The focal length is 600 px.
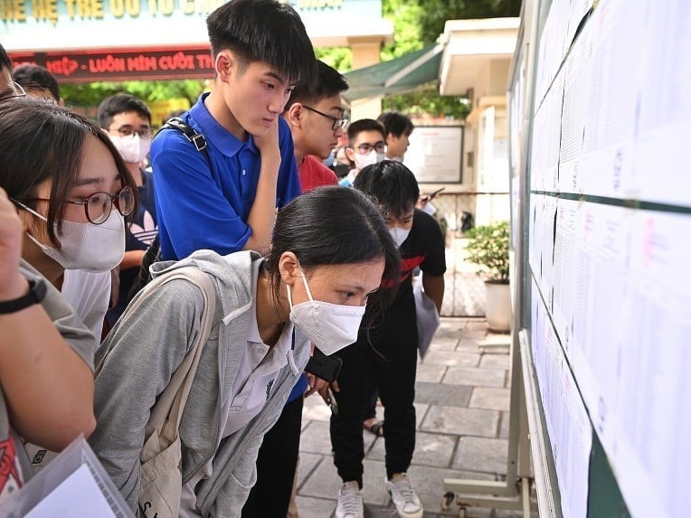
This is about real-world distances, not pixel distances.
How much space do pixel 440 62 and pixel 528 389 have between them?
9.18 meters

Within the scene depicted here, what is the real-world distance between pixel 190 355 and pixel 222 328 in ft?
0.32

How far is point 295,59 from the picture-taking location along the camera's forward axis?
1.88m

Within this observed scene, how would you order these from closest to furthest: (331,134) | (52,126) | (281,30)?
1. (52,126)
2. (281,30)
3. (331,134)

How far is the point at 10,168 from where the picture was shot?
1.34m

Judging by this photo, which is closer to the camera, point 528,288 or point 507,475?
point 528,288

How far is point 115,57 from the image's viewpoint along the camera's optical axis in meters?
9.13

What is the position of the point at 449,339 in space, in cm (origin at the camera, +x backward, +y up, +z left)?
(-599, -80, -104)

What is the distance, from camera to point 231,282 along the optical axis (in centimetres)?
147

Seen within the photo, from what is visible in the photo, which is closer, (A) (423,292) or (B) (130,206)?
(B) (130,206)

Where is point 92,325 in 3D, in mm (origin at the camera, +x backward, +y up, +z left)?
(-1636, -181, 684)

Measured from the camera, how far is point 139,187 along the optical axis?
312 cm

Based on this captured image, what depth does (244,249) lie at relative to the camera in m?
1.90

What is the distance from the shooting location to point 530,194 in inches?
79.9

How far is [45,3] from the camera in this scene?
29.2ft

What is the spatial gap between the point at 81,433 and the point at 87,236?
1.95ft

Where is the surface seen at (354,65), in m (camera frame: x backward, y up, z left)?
(-8.59, 2.76, -0.13)

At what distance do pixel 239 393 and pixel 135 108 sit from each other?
8.60ft

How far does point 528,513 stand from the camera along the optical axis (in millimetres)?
2171

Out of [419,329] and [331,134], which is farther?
[419,329]

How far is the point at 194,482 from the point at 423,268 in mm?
1921

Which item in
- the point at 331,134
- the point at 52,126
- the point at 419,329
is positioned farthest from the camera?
the point at 419,329

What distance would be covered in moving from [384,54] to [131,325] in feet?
55.9
